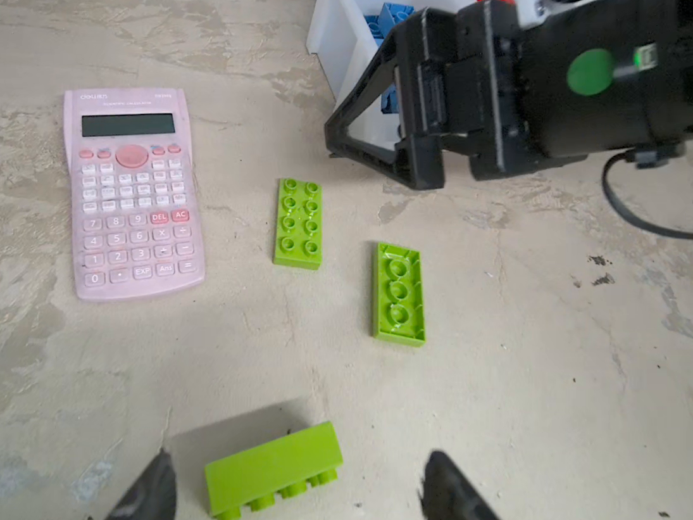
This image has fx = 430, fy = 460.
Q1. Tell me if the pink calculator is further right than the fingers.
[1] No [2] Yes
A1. 1

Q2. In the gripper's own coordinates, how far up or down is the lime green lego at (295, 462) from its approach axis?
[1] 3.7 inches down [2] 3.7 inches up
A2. 1

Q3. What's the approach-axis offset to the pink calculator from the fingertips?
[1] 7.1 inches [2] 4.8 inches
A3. 1

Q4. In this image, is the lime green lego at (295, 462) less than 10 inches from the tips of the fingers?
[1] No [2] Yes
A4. 2

